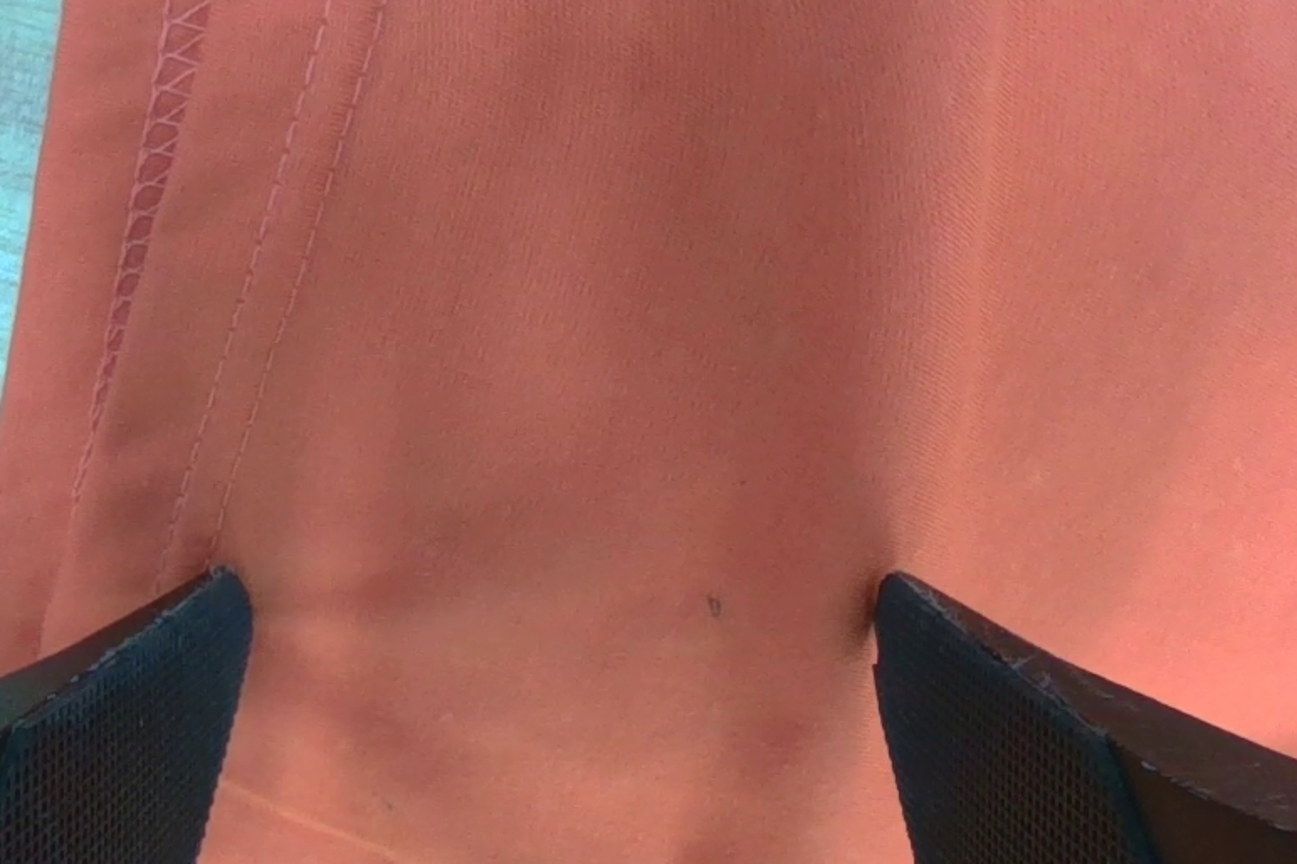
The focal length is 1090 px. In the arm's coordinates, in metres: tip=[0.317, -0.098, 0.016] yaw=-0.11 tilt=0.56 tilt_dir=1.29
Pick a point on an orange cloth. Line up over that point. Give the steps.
Orange cloth: at (716, 229)
Spot straight below the gripper: (551, 577)
Error right in the picture ~ 0.021 m
Error up in the picture ~ 0.050 m
Picture right, in the arm's axes = (cos(yaw), sin(yaw)) = (cos(-0.11), sin(-0.11)) = (0.994, -0.110)
Picture up, in the arm's axes = (-sin(yaw), cos(yaw)) = (0.110, 0.994)
Move = error right * picture right + error up * picture up = 0.021 * (0.994, -0.110) + 0.050 * (0.110, 0.994) = (0.026, 0.047) m
Target = tip + move = (0.317, -0.098) + (0.026, 0.047) = (0.343, -0.051) m
Distance to move = sqrt(0.026**2 + 0.047**2) = 0.054 m
Already lined up (within 0.02 m)? 0.054 >= 0.02, so no
